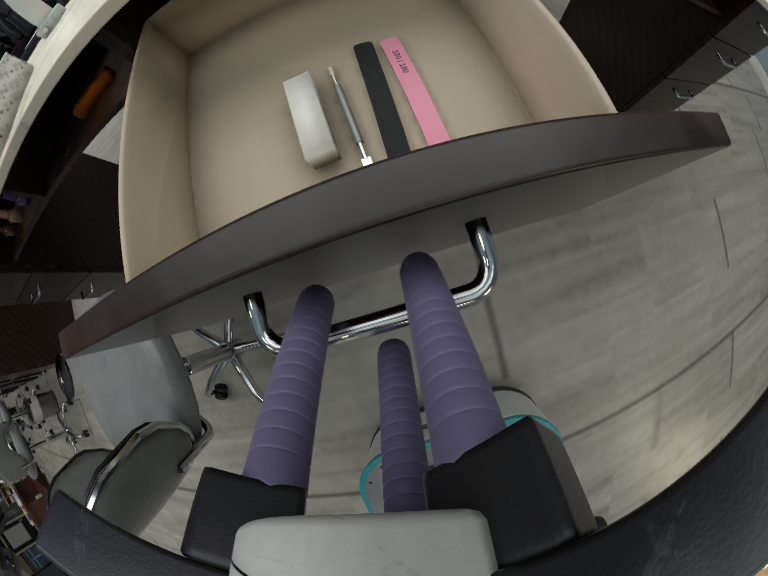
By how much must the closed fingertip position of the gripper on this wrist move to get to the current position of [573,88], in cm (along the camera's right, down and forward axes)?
(13.3, -14.3, -0.3)

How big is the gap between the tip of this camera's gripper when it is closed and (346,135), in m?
0.171

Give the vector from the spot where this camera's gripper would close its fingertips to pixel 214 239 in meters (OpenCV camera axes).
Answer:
(-0.050, -0.022, -0.059)

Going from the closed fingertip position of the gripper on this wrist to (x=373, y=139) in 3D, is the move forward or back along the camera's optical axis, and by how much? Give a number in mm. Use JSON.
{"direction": "forward", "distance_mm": 89}

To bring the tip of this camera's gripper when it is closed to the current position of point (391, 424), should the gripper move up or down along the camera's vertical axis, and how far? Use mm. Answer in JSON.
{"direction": "down", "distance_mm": 44}

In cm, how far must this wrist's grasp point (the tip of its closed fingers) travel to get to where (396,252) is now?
3.2

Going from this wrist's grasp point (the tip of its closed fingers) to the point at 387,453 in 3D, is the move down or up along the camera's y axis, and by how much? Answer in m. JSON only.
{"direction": "down", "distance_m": 0.052}

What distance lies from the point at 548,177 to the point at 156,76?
1.243ft

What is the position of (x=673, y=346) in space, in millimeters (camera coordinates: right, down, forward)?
(1078, 218, 697)

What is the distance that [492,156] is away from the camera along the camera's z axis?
0.071 metres

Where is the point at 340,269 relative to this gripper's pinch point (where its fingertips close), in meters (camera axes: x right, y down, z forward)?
(-0.019, -0.017, 0.013)

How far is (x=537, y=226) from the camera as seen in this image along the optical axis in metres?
0.758

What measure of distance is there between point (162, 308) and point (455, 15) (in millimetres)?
365

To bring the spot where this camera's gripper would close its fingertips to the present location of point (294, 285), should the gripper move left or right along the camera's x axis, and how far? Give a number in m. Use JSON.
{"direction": "left", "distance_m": 0.046}

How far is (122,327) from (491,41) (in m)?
0.356

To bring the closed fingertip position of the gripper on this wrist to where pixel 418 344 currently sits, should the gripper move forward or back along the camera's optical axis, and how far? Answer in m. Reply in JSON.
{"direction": "back", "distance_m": 0.062}

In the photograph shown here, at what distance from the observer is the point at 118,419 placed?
1.179 feet

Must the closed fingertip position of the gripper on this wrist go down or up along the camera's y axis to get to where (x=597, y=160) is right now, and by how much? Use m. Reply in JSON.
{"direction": "up", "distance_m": 0.046}

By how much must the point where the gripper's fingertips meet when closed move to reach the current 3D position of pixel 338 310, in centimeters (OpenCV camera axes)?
(-12.7, 5.8, 69.5)

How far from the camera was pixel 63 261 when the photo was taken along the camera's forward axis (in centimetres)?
48.3
